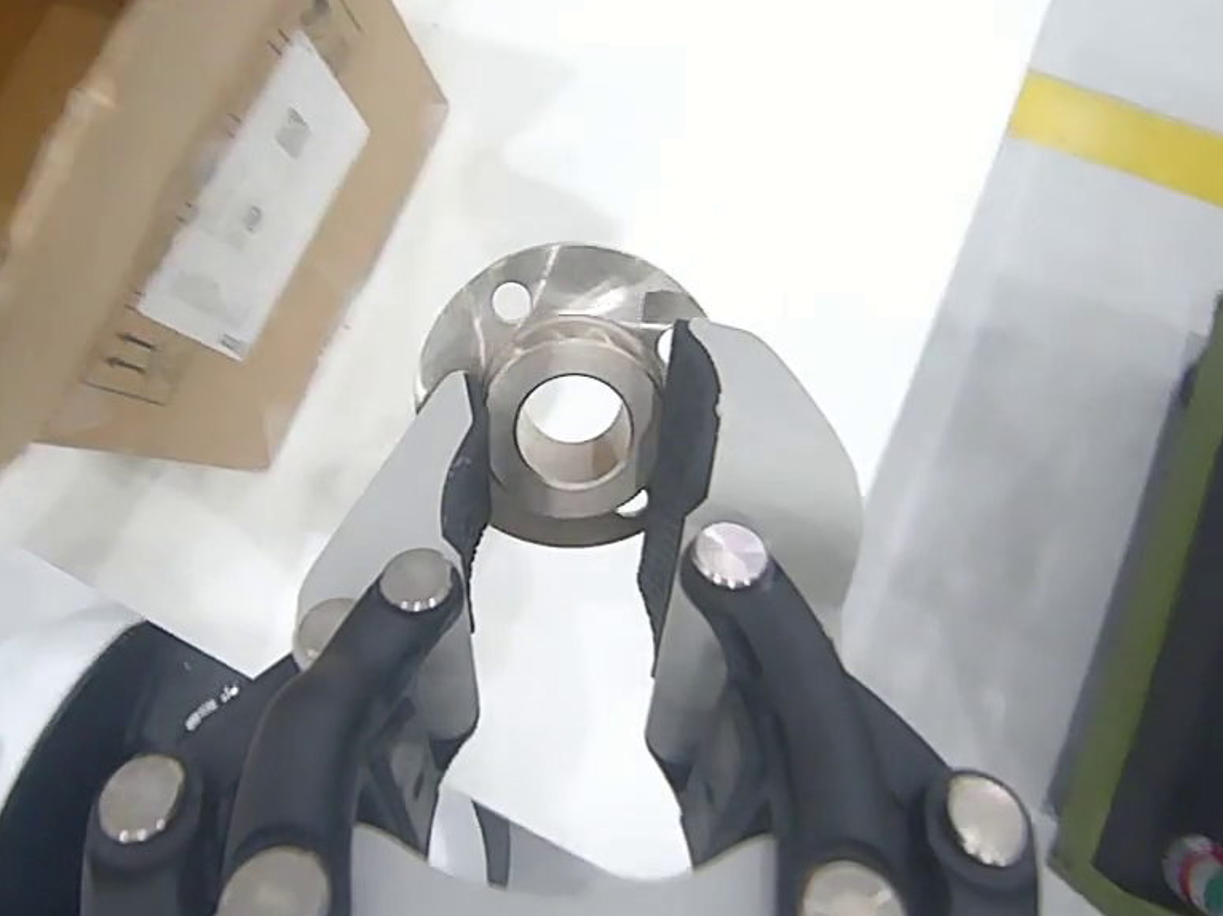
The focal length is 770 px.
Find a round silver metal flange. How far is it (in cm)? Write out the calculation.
Location: (550, 323)
Edge pixels: (505, 531), (587, 245)
Span in pixels = sqrt((587 - 505)^2 + (531 - 245)^2) = 298 px
Physical span ≈ 5.1 cm
Distance from the camera = focal length * physical span / span in pixels = 770 * 5.1 / 298 = 13.2 cm
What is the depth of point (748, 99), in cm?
42.3
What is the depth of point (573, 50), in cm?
44.6
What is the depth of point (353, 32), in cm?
33.0
